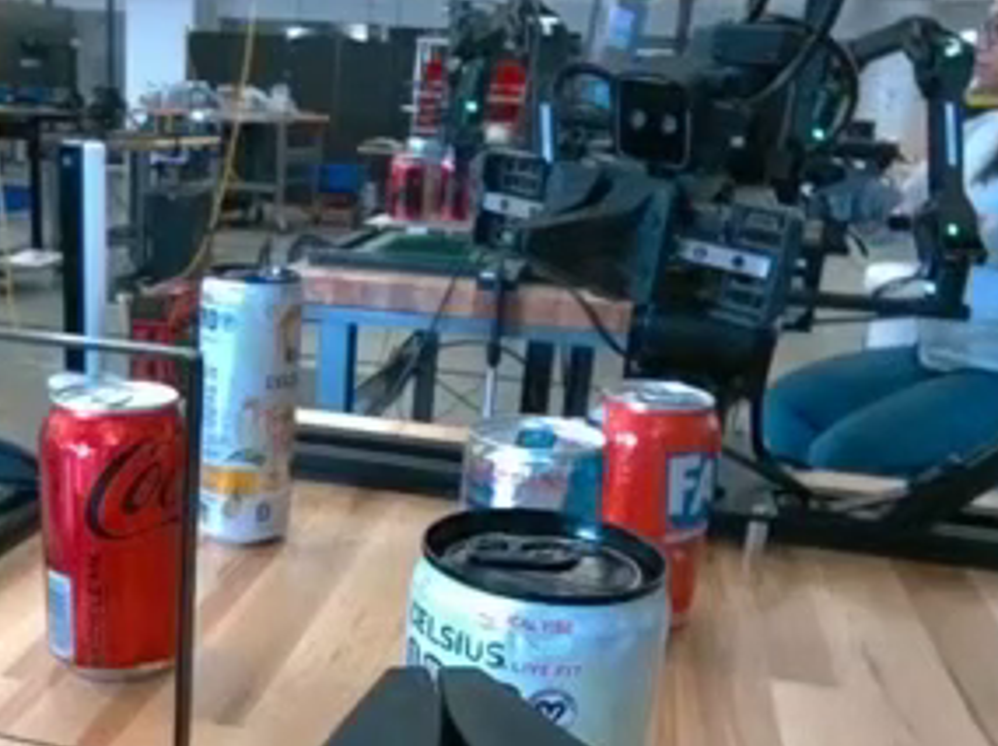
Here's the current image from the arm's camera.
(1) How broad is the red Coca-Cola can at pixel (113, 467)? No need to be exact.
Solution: Probably around 58 mm.
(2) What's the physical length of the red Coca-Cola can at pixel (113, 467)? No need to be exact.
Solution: Probably 129 mm.
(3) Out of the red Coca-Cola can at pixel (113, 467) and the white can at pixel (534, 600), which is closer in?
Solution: It's the white can.
